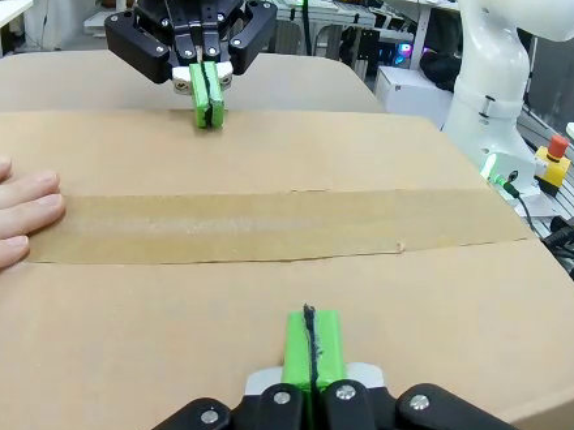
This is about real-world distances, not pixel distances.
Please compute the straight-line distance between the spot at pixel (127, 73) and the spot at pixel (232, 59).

about 39.9 cm

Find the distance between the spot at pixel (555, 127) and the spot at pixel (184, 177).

about 366.7 cm

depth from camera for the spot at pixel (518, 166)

about 71.3 cm

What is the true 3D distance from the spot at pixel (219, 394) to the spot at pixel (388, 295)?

about 7.8 cm

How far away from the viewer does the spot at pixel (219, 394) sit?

about 13.6 cm

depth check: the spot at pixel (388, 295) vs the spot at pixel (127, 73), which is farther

the spot at pixel (127, 73)

